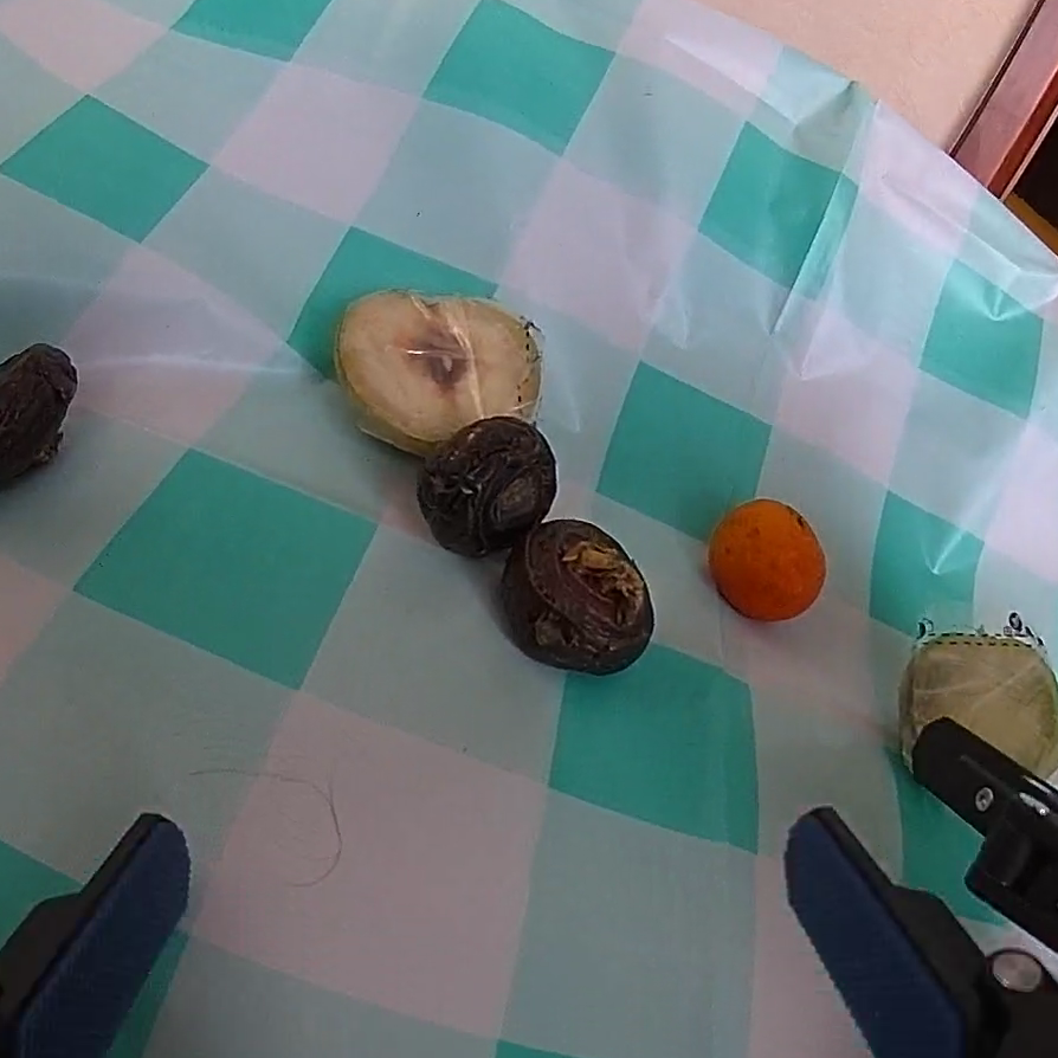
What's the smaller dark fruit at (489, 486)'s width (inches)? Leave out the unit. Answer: 1.5
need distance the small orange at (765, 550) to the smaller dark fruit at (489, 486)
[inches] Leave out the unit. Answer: 3.5
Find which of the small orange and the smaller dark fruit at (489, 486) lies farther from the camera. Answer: small orange
